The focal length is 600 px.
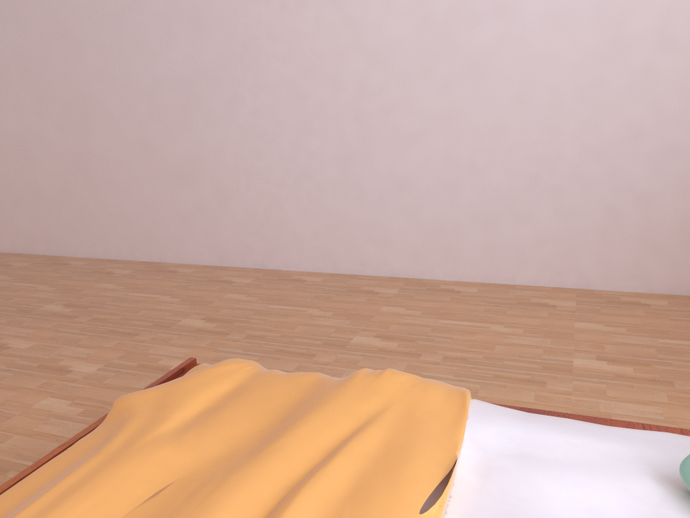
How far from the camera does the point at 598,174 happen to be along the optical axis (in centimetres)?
267

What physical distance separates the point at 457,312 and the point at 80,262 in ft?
8.19

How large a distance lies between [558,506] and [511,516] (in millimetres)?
73

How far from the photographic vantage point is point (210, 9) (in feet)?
10.3

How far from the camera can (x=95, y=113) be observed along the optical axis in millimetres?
3587

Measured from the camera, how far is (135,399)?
1237mm

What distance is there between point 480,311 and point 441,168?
75 centimetres

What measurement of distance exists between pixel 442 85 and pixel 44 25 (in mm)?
2438

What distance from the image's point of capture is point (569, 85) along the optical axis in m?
2.62

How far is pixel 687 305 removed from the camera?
8.33ft

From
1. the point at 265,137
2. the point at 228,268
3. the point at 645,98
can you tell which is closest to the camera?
the point at 645,98

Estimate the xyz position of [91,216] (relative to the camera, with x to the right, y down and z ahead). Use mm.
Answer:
(-1610, -268, 3802)

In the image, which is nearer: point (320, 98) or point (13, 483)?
point (13, 483)

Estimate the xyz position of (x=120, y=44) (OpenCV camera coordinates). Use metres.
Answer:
(-1.27, -1.22, 3.40)

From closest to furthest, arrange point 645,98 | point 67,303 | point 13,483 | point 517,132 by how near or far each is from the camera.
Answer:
point 13,483 → point 645,98 → point 517,132 → point 67,303

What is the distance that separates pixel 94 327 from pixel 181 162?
1.20m

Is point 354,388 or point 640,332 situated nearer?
point 354,388

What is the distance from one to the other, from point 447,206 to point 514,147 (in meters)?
0.42

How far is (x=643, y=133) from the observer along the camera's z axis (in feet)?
8.42

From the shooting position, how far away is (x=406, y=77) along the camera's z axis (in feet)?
9.41

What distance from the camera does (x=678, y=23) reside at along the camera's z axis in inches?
95.4

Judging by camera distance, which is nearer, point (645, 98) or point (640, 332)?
point (640, 332)

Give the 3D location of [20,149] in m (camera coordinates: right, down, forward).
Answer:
(-2.11, -0.71, 3.88)
